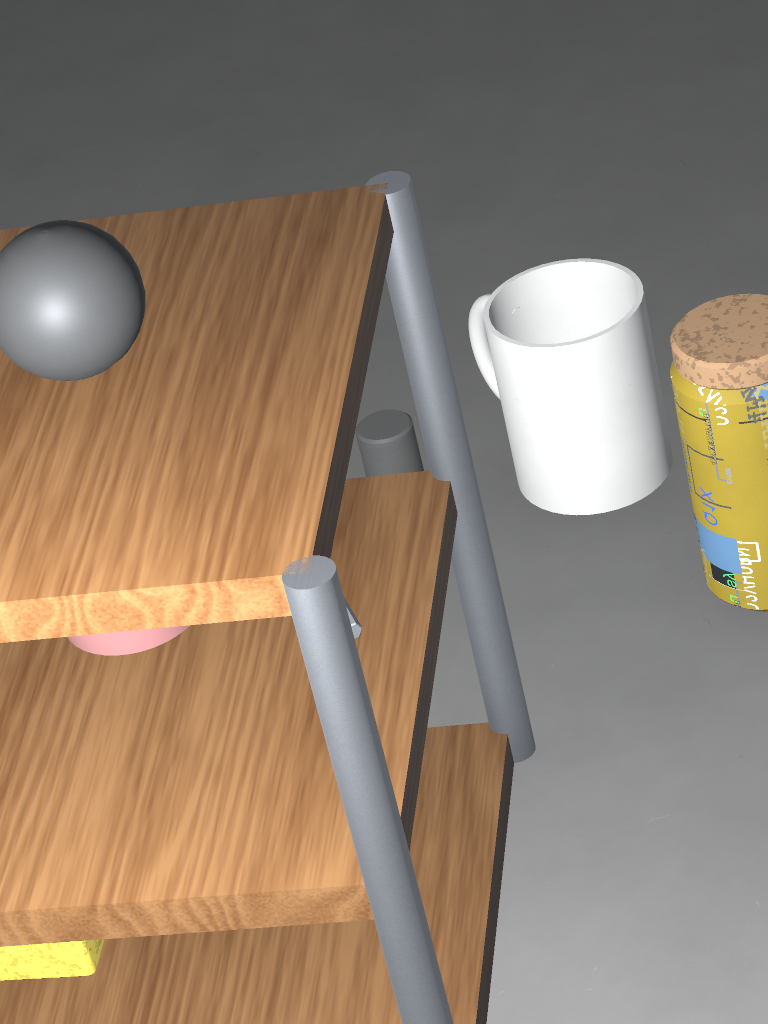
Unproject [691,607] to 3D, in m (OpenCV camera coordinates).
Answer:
(0.150, 0.047, 1.499)

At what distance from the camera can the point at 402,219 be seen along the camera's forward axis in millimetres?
1264

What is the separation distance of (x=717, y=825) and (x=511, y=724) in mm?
110

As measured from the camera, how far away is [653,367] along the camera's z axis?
5.124 ft

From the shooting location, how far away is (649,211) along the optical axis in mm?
1814

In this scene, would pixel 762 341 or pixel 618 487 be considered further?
pixel 618 487

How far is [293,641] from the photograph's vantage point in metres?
1.27

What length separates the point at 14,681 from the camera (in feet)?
4.21

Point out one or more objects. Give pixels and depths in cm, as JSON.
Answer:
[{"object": "cylinder", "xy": [388, 443], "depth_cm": 159.3}]

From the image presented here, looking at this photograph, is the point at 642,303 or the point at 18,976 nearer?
the point at 18,976

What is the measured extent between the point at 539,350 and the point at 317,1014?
1.263 ft

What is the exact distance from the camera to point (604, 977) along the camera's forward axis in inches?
51.38

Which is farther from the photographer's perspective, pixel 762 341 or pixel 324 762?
pixel 762 341

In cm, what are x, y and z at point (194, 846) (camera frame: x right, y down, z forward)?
(-7.2, 12.8, 117.4)

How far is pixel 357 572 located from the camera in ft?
4.25

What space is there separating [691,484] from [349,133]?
57.8cm

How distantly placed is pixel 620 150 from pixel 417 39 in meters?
0.23

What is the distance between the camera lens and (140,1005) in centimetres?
132.1
